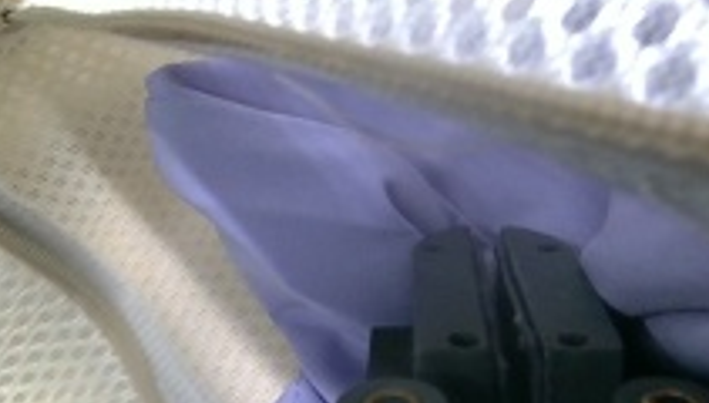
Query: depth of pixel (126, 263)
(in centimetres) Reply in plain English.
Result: The depth is 14.2 cm.
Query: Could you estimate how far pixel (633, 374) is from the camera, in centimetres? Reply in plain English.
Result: The depth is 8.2 cm.
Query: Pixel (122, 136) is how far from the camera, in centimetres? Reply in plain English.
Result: 14.7 cm.
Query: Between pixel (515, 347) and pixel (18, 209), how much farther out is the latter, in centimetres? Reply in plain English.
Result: Looks like 6.3 cm.
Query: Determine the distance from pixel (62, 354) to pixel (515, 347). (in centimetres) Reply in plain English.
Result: roughly 9.2 cm
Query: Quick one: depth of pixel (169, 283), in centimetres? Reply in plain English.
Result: Its depth is about 13.5 cm.
